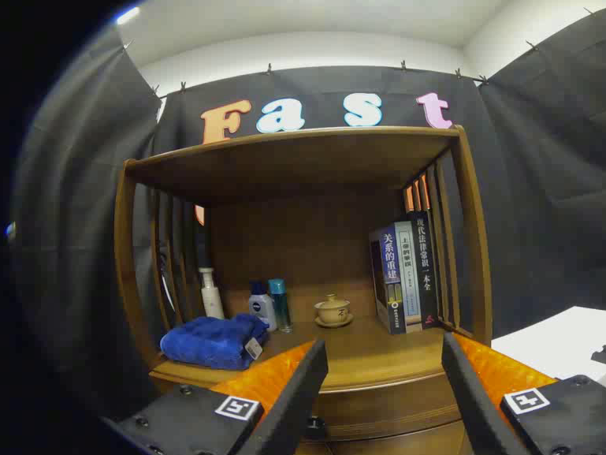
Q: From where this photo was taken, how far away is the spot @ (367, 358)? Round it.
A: 37 cm
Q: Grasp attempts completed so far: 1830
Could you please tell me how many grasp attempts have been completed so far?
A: So far, 1830 grasp attempts have been completed.
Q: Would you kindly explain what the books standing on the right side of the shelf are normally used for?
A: Books are normally used for reading and learning.
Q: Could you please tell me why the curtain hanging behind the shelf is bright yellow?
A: The curtain behind the shelf is actually dark grey or black, rather than bright yellow.
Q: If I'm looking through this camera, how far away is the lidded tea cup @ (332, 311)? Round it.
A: 57 cm
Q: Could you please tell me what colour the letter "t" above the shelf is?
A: The letter "t" is pink.
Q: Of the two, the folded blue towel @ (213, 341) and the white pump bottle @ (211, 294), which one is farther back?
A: The white pump bottle
